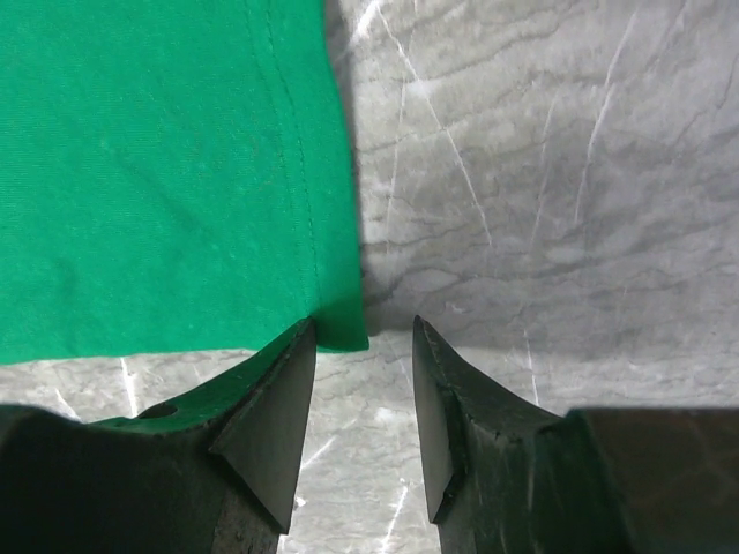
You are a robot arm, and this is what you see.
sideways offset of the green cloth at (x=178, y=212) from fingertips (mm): left by 58
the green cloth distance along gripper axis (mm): 24
